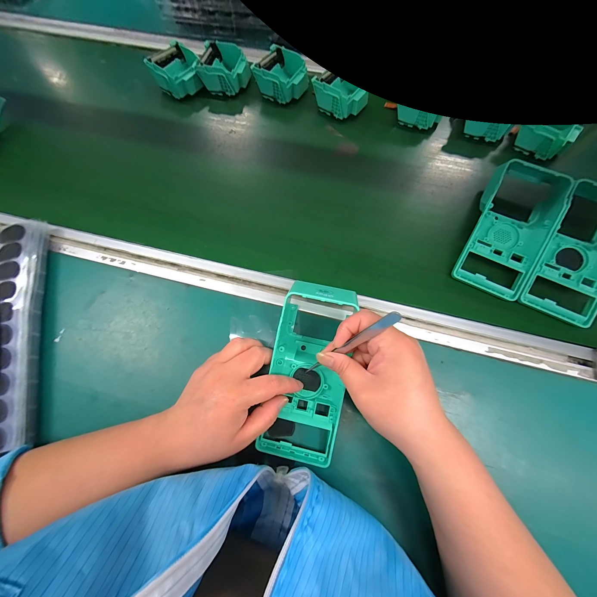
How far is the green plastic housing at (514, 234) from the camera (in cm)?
33.1
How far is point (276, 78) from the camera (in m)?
0.41
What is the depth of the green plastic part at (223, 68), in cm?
44.2
